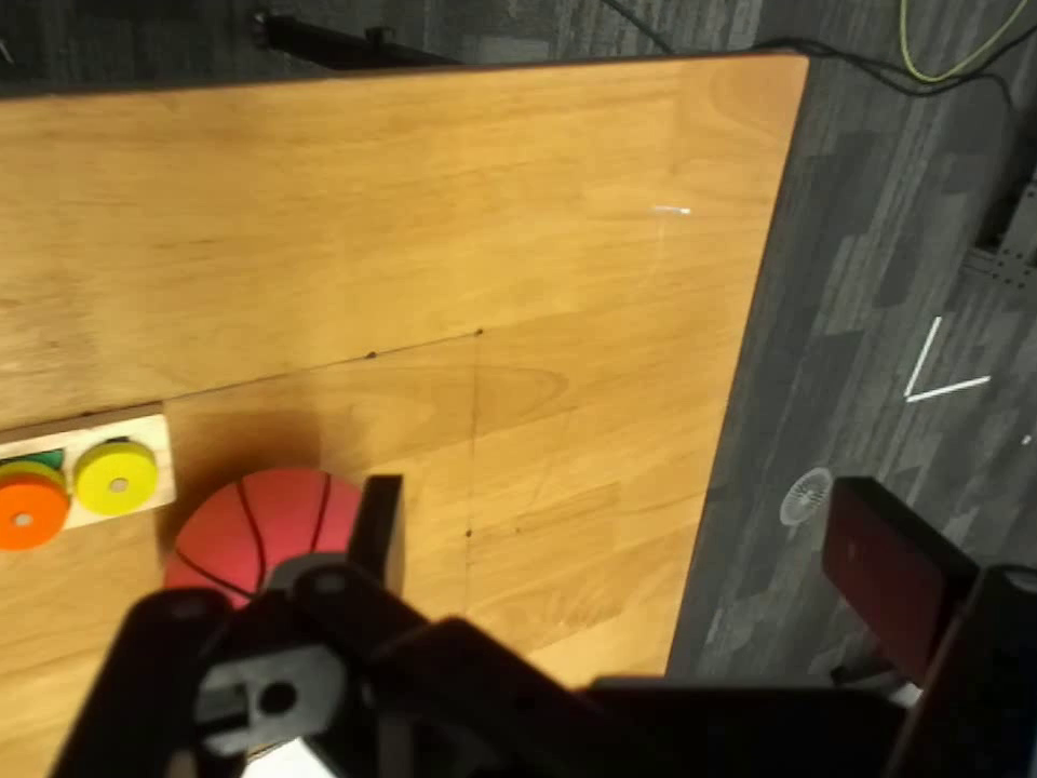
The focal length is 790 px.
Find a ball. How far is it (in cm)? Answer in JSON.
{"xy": [264, 528], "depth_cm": 36.4}
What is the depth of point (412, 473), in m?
0.49
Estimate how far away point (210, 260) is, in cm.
37.2
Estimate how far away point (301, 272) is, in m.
0.39
